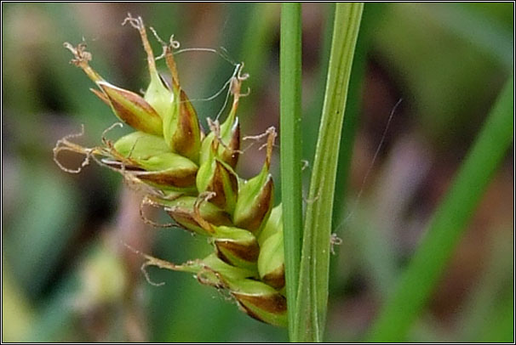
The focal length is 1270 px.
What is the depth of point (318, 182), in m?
0.05
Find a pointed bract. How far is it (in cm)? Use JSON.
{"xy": [132, 109], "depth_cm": 5.6}
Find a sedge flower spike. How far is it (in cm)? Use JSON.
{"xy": [194, 180], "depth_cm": 5.6}
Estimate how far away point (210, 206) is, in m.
0.06
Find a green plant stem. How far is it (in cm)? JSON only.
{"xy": [290, 148], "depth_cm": 5.3}
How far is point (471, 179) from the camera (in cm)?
7.2
